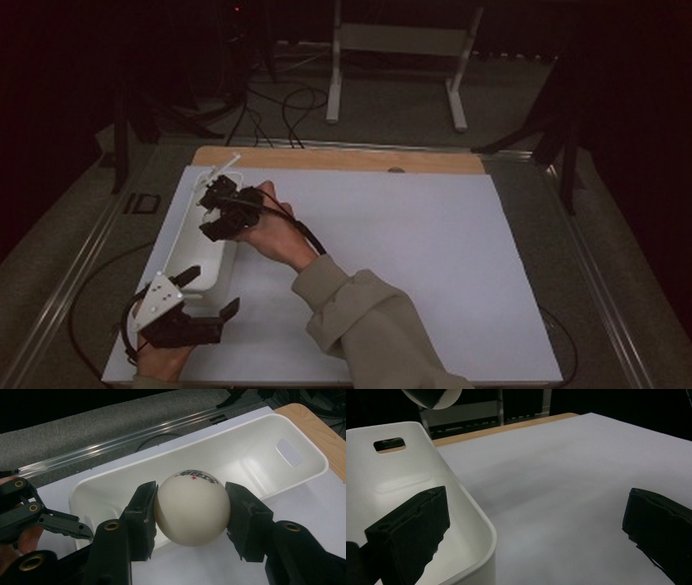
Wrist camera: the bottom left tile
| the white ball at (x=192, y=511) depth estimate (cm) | 8 |
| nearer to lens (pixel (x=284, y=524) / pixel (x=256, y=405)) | pixel (x=284, y=524) |
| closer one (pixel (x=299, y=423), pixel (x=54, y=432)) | pixel (x=299, y=423) |
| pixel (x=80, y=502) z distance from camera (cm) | 20 |
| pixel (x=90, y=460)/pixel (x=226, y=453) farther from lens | pixel (x=90, y=460) |
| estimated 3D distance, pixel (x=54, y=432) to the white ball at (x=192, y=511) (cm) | 148 |
